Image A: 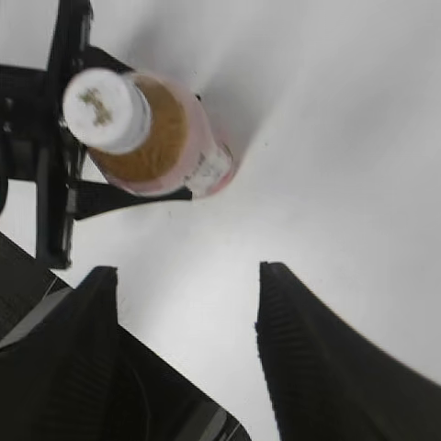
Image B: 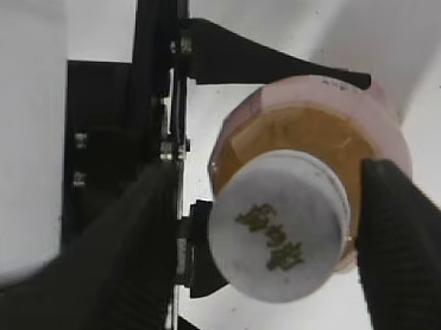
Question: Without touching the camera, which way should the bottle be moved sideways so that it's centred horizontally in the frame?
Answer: left

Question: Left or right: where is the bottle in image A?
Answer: left

